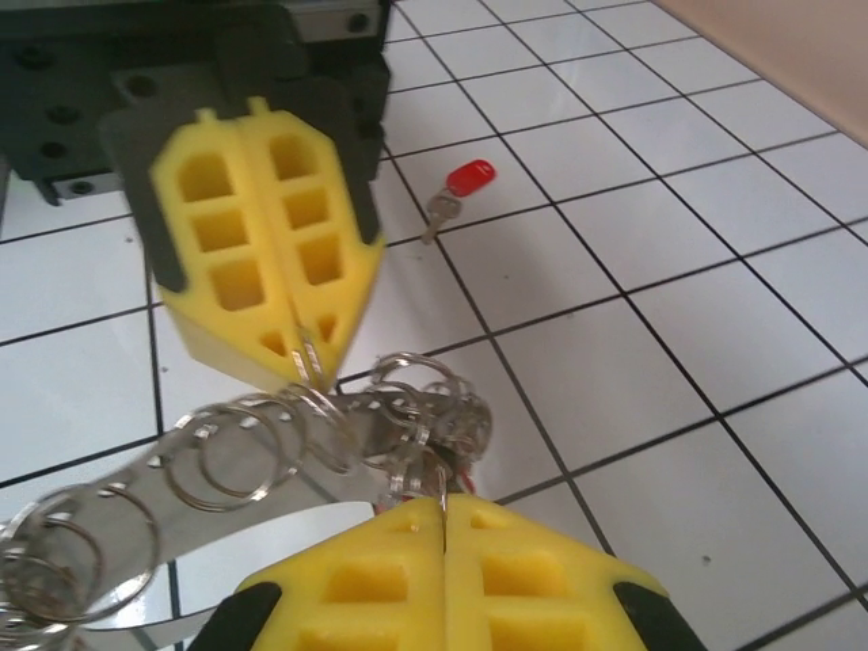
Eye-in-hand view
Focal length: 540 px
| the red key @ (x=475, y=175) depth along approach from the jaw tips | 374 millimetres. |
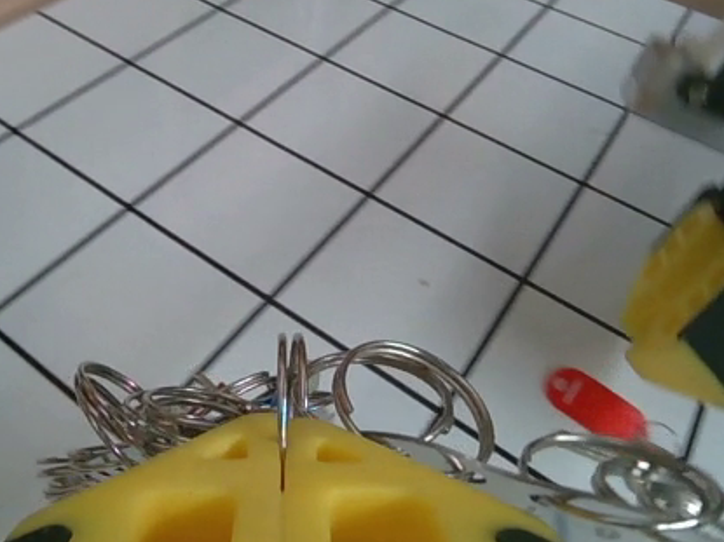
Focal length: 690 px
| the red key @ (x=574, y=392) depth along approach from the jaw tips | 184 millimetres. |
